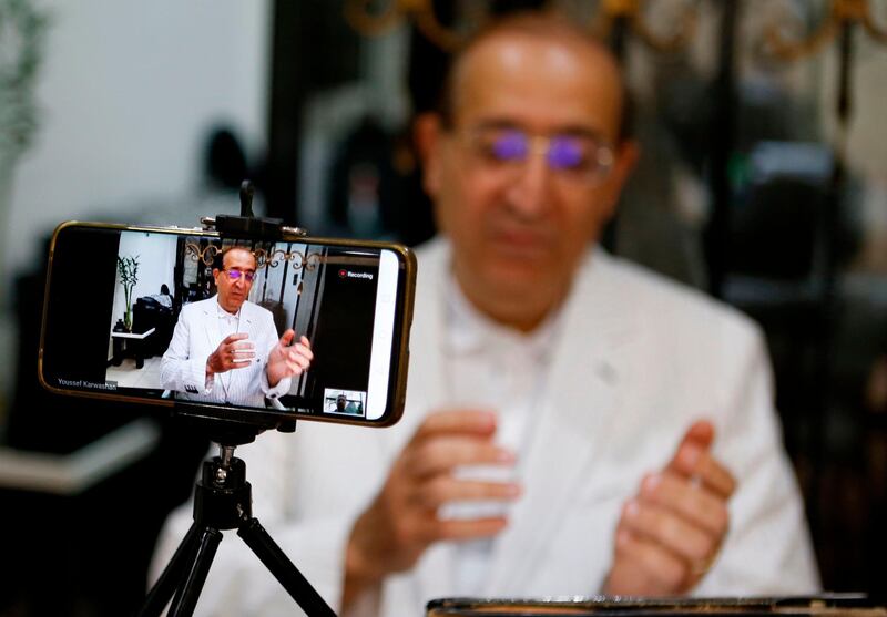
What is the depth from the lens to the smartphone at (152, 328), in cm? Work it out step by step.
Opposite edges: (42, 311), (409, 337)
Real size parallel to the image plane ≈ 15.5 cm
Apparent size = √((409 − 42)² + (337 − 311)²) = 368 px
Focal length ≈ 2460 px
Distance = focal length × real size ÷ apparent size = 2460 × 15.5 ÷ 368 = 103.6 cm
